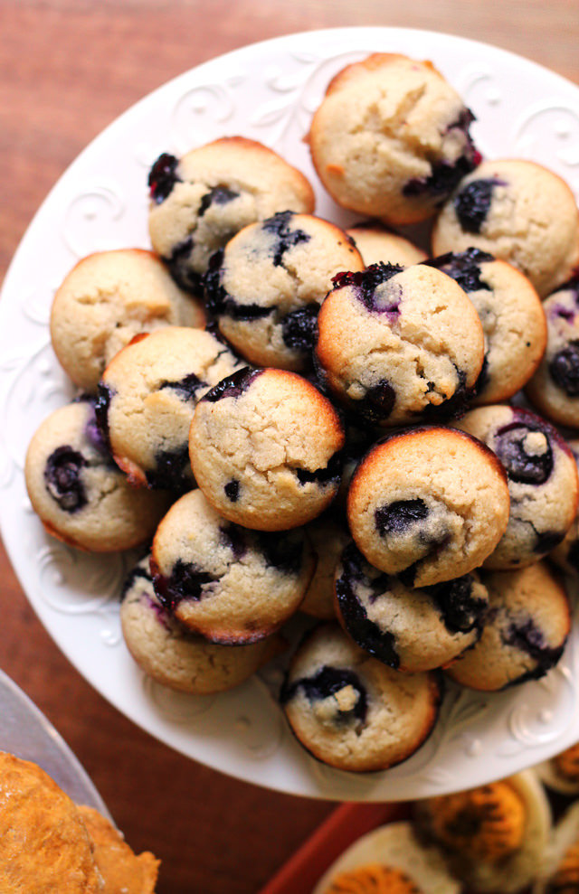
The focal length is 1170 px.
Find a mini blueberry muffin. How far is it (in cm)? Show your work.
Pixel: (392, 138)
Edge pixels: (370, 57), (413, 221)
Apparent size = sqrt((413 - 370)^2 + (221 - 57)^2) = 170 px
Real size: about 5.1 cm
Depth = focal length * real size / apparent size = 1170 * 5.1 / 170 = 35.1 cm
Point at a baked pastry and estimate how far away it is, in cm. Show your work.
Pixel: (400, 343)
Edge pixels: (322, 307), (476, 380)
Apparent size = sqrt((476 - 322)^2 + (380 - 307)^2) = 170 px
Real size: about 4.5 cm
Depth = focal length * real size / apparent size = 1170 * 4.5 / 170 = 31.0 cm
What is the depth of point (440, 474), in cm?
30.4
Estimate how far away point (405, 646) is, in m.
0.320
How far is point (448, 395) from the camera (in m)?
0.309
